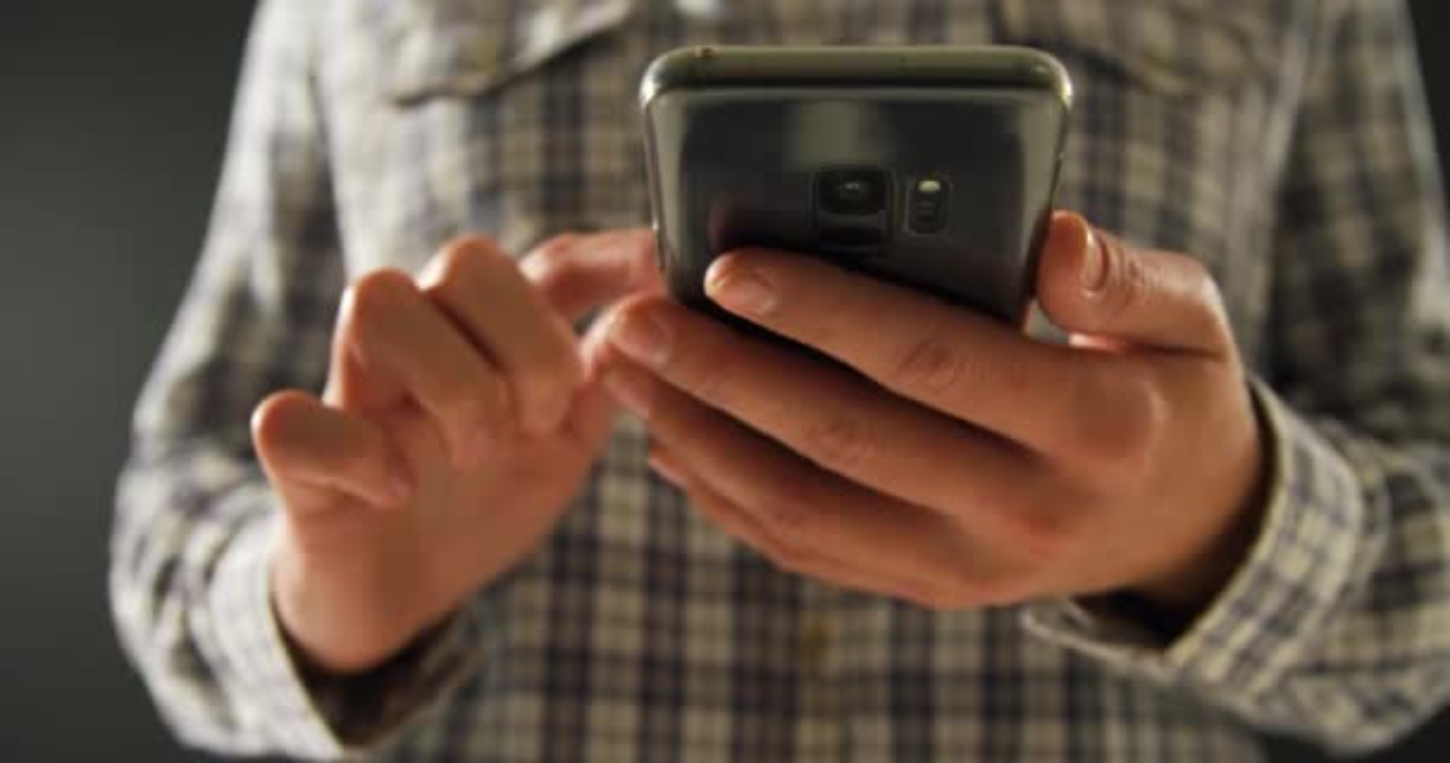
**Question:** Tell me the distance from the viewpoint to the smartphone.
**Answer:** I'd estimate 280 millimetres.

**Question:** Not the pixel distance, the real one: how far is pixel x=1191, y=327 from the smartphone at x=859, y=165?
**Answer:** Around 76 millimetres.

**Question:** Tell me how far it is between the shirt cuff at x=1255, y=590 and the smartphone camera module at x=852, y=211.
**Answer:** My estimate is 146 millimetres.

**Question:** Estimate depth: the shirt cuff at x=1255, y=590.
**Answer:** It's roughly 371 millimetres from the lens.

